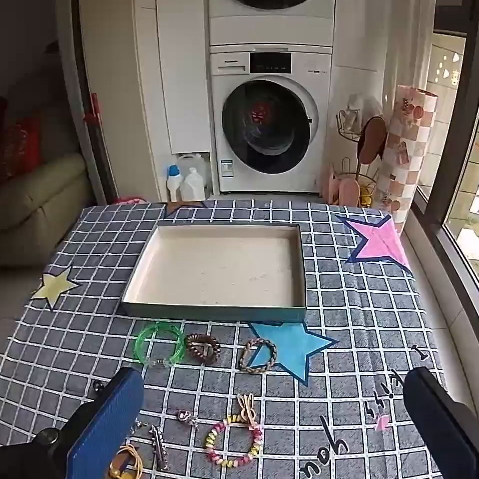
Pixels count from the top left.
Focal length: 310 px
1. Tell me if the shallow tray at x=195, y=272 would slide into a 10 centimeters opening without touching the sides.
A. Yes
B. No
B. No
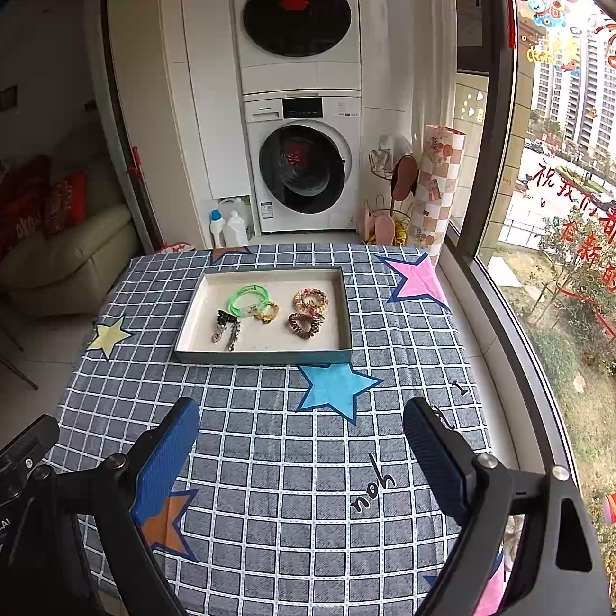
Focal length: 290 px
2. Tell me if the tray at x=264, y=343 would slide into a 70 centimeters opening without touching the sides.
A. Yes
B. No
A. Yes
